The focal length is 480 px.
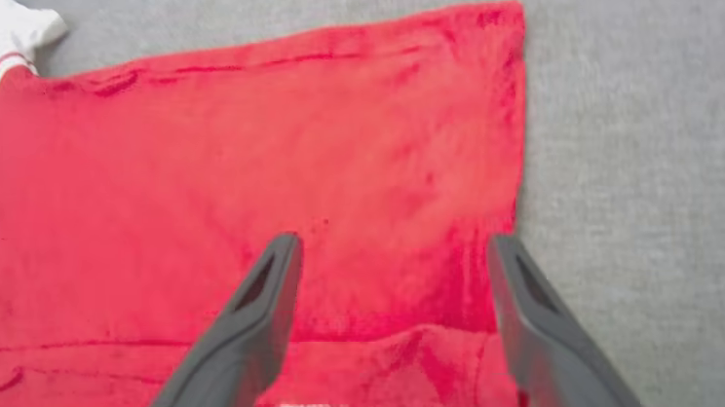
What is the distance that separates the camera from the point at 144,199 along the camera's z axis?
23.2 cm

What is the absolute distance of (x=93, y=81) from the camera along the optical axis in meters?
0.280

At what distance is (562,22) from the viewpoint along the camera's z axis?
20.4 cm

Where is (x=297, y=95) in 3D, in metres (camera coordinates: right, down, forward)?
(-0.030, -0.051, 0.228)

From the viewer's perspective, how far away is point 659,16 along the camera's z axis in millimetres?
191

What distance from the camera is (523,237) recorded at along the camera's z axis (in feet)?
0.562

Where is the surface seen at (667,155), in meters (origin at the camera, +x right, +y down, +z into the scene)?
(0.110, -0.018, 0.167)

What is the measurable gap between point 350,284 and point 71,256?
0.478 feet

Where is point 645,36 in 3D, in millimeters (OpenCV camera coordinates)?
(115, -68, 189)

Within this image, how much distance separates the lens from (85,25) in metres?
0.325

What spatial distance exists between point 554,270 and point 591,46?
0.098m

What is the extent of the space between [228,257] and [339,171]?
0.059 meters

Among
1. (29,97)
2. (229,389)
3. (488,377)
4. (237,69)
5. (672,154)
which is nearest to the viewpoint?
(229,389)

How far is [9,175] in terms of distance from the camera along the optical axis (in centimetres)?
27.3

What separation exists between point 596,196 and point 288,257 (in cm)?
12.4

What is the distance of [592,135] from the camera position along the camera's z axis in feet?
0.583

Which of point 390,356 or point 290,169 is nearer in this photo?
point 390,356

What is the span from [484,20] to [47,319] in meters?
0.241

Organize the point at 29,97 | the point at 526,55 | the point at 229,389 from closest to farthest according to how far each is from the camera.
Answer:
the point at 229,389
the point at 526,55
the point at 29,97

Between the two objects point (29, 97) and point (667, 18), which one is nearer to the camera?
point (667, 18)

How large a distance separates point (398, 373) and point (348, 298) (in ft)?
0.116

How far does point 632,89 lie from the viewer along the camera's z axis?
0.180 m

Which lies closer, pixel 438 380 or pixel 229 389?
pixel 229 389
